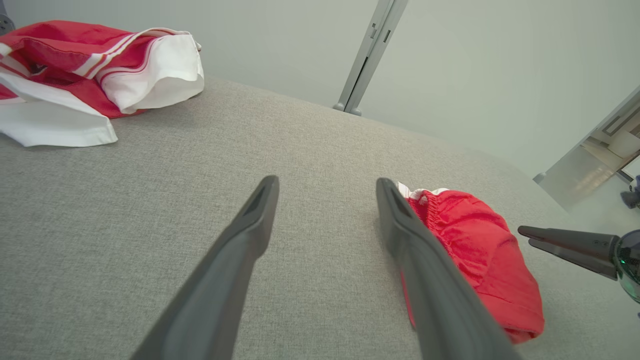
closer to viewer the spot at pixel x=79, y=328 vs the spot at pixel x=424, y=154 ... spot at pixel x=79, y=328
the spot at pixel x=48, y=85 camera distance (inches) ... 8.8
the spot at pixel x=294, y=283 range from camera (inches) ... 8.2
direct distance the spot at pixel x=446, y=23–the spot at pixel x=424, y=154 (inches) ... 20.0
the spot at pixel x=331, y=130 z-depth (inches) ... 16.1
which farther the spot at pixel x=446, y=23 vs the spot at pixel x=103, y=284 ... spot at pixel x=446, y=23
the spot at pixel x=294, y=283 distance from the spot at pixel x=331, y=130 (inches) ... 10.4
